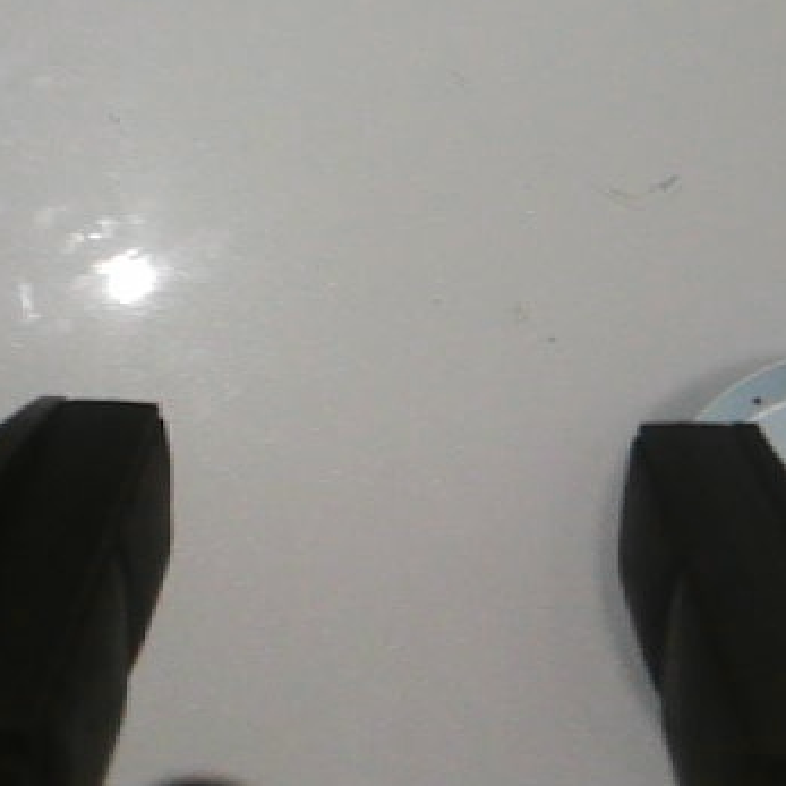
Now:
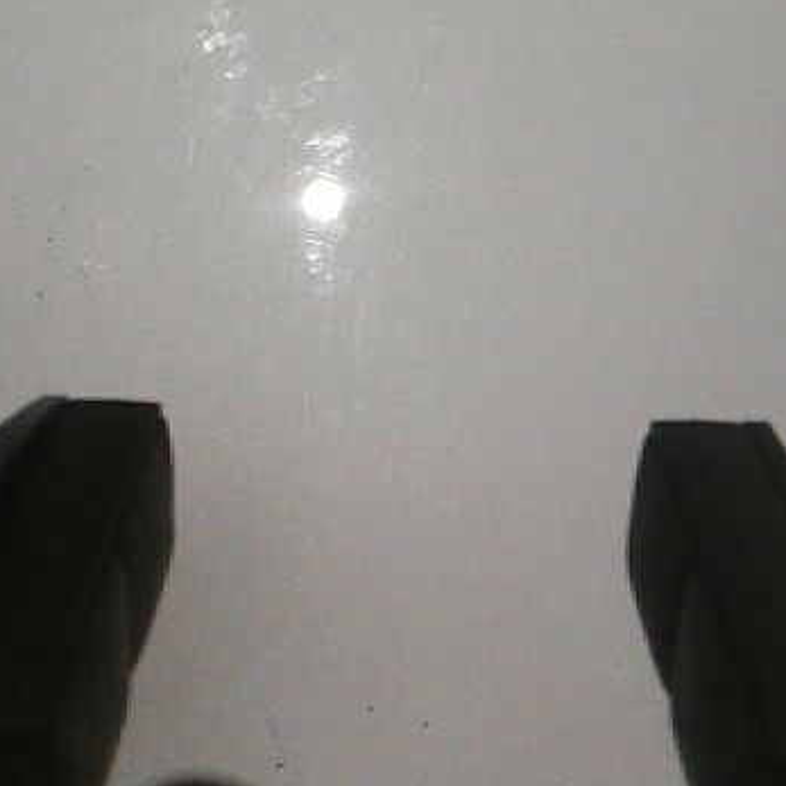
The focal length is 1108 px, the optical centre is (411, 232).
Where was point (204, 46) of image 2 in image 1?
out of view
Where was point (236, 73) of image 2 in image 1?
out of view
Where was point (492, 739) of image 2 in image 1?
out of view
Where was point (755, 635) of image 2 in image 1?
on the gripper
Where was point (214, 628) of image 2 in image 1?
out of view
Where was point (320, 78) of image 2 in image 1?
hidden
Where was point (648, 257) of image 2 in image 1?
out of view
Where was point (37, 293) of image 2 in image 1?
out of view
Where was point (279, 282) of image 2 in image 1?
out of view
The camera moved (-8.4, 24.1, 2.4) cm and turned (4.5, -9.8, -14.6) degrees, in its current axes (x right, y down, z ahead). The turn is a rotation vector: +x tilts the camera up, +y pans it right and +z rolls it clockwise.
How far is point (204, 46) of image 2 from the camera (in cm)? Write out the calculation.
Same point in image 1: out of view, so can't triangulate
Depth ≈ 41.0 cm
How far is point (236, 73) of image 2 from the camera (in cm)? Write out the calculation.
Same point in image 1: out of view, so can't triangulate
Depth ≈ 40.3 cm
